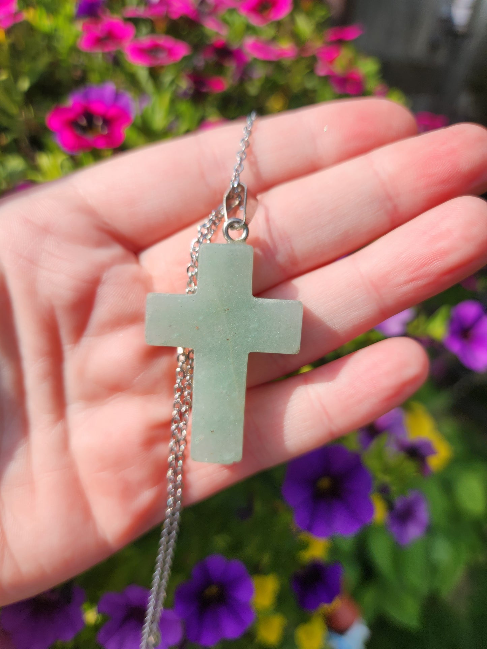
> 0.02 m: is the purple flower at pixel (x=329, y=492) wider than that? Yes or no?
yes
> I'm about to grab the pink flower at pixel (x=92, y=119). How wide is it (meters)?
about 0.043 m
